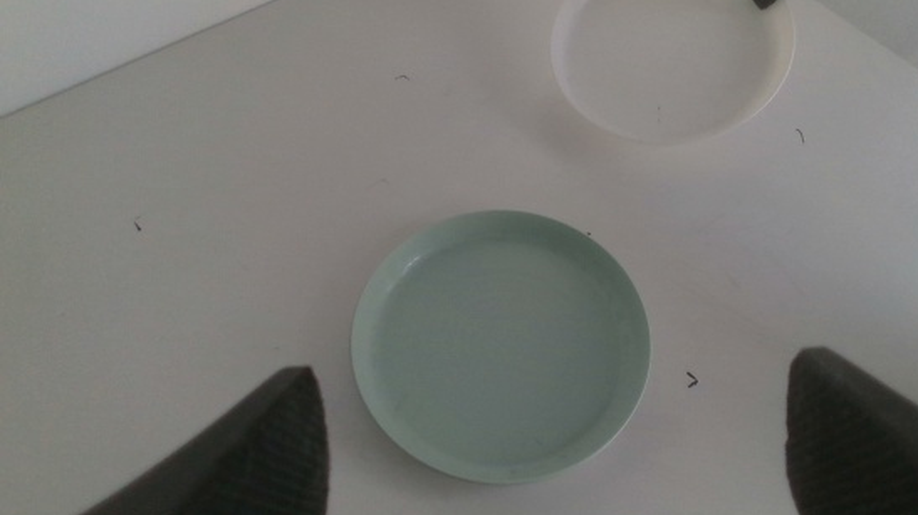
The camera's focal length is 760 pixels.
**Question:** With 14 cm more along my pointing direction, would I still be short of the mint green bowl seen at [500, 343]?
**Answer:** Yes.

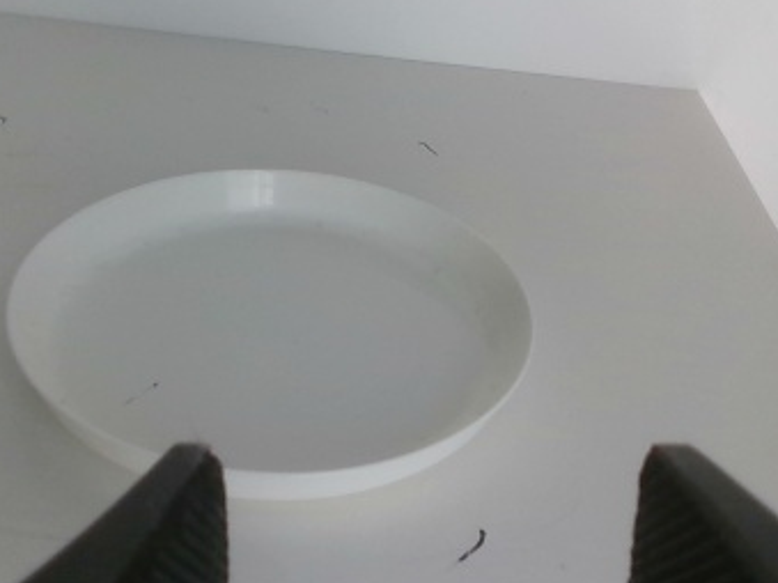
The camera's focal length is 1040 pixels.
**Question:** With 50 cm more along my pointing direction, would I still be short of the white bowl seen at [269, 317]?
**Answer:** No.

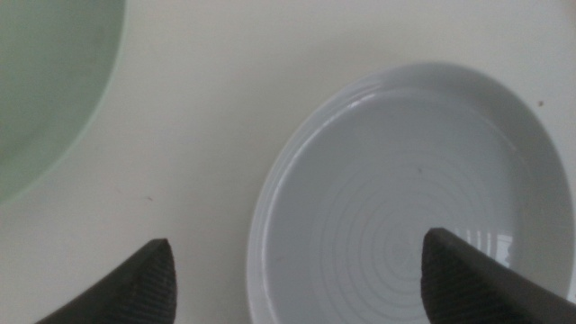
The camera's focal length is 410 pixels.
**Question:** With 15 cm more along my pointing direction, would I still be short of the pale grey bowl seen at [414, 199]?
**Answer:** No.

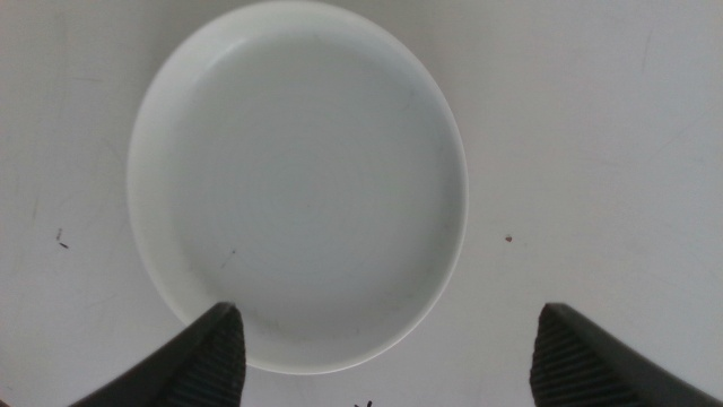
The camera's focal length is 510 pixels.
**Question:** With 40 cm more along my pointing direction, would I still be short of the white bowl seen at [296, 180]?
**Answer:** No.

